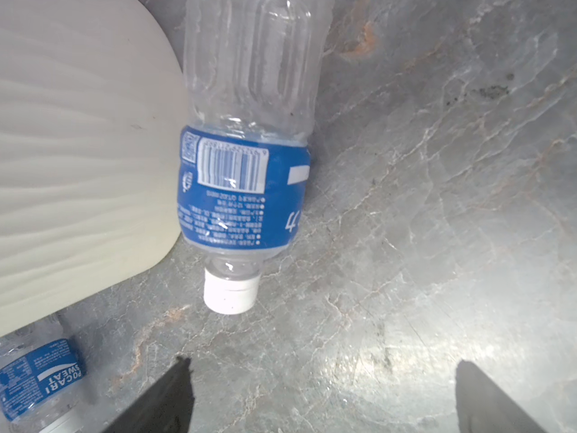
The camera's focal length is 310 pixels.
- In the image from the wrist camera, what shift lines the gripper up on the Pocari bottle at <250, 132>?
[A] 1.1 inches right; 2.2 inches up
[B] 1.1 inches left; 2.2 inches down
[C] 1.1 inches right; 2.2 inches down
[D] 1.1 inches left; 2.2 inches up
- [D]
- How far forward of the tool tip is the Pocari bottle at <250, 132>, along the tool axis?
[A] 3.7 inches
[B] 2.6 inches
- [B]
